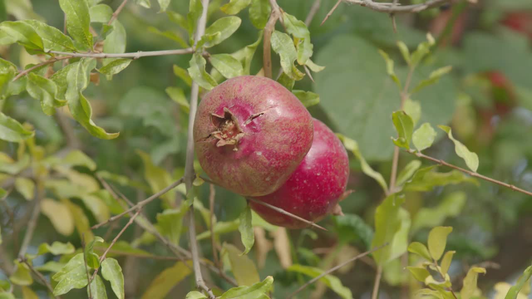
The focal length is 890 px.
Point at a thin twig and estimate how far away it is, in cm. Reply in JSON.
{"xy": [140, 204], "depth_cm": 59.5}
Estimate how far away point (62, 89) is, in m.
0.58
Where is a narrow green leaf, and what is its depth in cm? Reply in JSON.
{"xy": [324, 279], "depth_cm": 67.7}
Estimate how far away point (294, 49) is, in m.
0.59
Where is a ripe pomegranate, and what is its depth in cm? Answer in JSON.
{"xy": [251, 135], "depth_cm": 56.5}
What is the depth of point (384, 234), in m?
0.70
